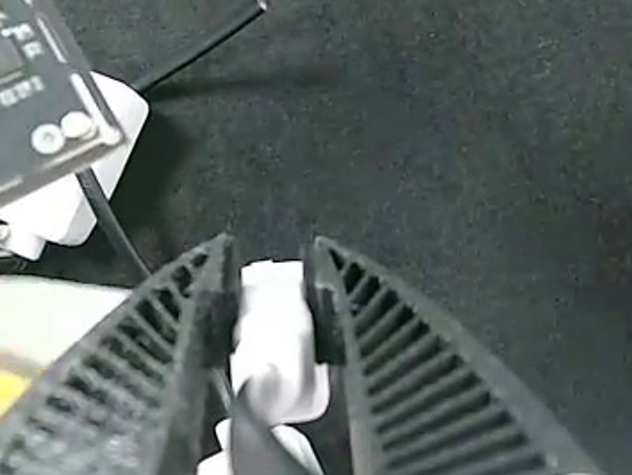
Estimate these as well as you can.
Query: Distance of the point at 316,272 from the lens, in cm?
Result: 12.6
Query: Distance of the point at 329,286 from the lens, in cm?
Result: 12.2
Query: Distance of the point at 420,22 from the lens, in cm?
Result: 24.1
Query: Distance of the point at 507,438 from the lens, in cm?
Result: 9.0
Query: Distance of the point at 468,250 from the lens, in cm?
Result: 22.2
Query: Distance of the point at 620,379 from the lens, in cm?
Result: 20.8
